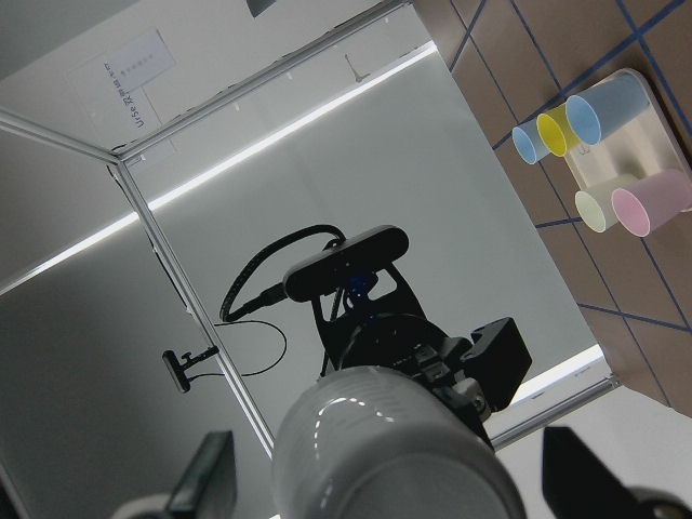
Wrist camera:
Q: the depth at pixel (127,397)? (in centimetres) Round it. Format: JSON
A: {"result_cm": 261}
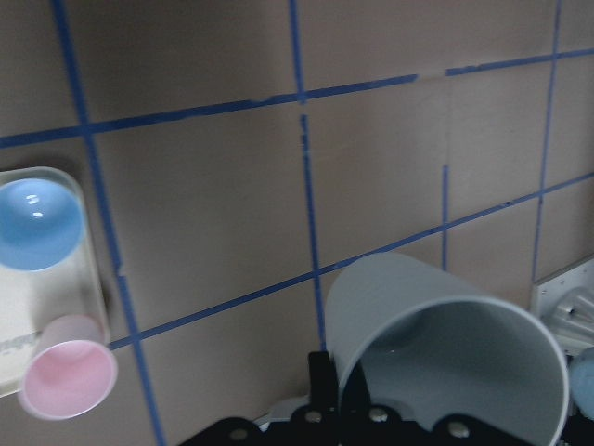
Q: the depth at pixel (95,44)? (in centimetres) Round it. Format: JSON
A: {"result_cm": 41}
